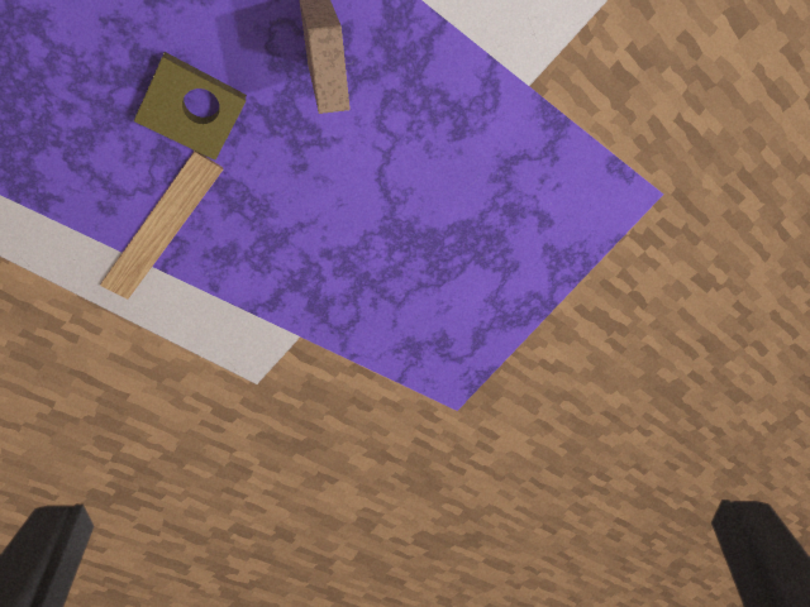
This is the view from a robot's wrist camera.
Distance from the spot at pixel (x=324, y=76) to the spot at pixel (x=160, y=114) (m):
0.149 metres
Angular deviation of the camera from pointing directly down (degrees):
36°
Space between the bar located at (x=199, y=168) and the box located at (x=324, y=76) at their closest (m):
0.102 metres
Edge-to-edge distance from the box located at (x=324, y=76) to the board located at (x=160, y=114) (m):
0.050 metres
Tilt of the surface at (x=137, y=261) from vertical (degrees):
90°
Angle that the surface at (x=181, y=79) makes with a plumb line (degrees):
90°
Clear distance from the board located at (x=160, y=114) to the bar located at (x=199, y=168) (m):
0.005 metres
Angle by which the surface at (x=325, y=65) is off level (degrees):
0°
